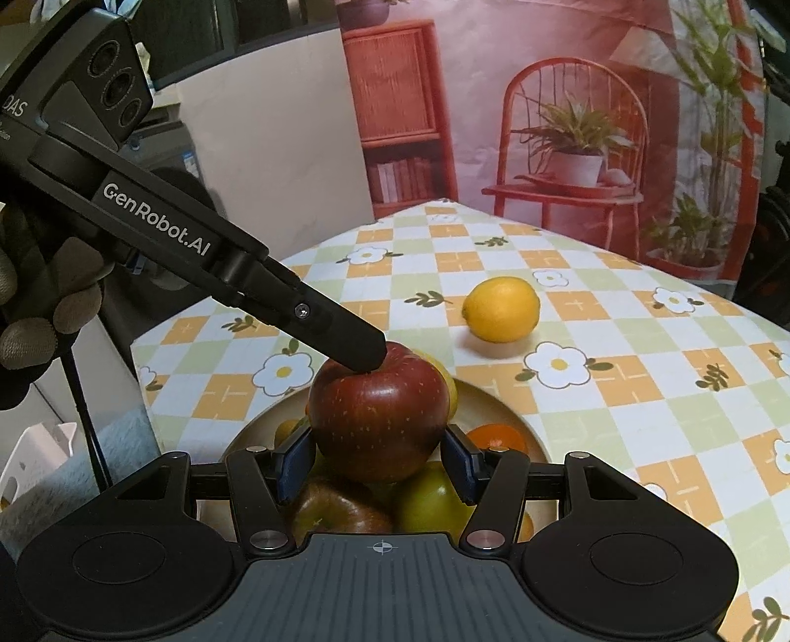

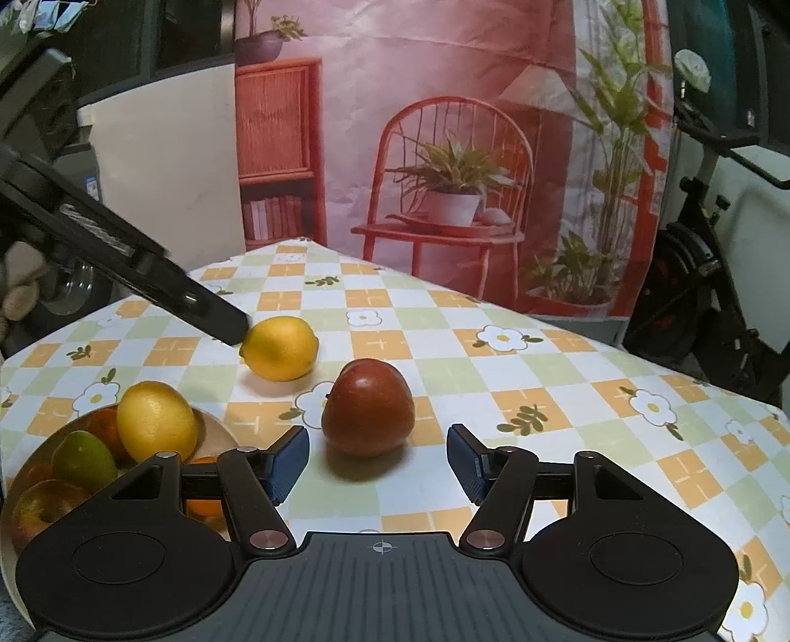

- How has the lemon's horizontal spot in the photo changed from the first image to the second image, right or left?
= left
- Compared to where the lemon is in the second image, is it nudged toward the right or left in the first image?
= right
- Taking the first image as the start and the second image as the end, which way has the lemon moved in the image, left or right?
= left
